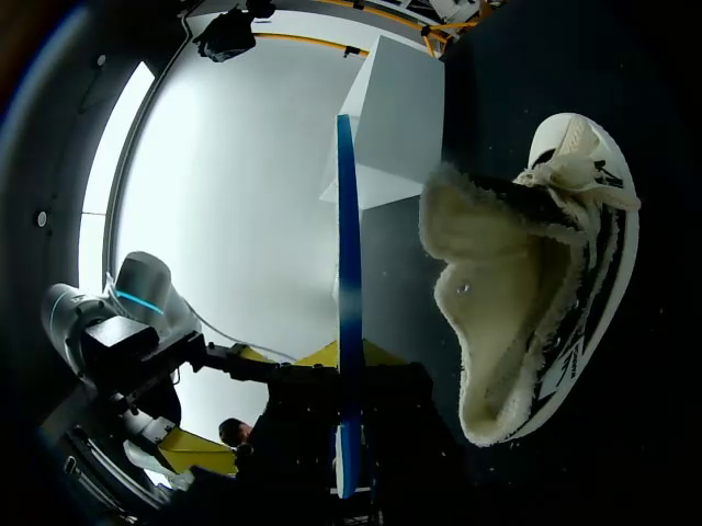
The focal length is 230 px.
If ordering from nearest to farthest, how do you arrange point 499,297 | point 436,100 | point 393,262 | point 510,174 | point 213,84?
point 499,297
point 510,174
point 436,100
point 393,262
point 213,84

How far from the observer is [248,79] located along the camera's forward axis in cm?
120.8

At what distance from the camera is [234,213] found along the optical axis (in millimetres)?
1367

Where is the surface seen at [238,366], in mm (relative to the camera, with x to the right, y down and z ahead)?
(-92, 86, 157)

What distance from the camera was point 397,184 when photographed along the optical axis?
356mm

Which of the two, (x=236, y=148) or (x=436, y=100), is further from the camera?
(x=236, y=148)

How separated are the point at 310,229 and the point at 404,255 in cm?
116.6

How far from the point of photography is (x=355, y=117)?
61.2cm

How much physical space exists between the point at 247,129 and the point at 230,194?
1.546 ft

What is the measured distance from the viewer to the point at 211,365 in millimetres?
160

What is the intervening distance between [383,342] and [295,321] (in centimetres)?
124.2

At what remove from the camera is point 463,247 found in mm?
119

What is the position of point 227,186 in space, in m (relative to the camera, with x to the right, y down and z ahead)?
(-0.836, -0.490, 1.331)

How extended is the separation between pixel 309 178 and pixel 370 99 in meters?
1.233

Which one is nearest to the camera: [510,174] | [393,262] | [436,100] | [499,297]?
[499,297]

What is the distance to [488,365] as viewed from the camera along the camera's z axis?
14.0 cm

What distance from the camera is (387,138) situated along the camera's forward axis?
0.300 metres

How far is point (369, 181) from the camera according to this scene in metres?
0.370

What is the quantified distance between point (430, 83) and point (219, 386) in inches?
76.51

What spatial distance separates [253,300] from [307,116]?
51.93 inches

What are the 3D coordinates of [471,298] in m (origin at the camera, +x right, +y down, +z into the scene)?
(0.075, 0.024, 0.133)

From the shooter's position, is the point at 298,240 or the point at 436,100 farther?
the point at 298,240

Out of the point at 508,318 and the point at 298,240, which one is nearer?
the point at 508,318
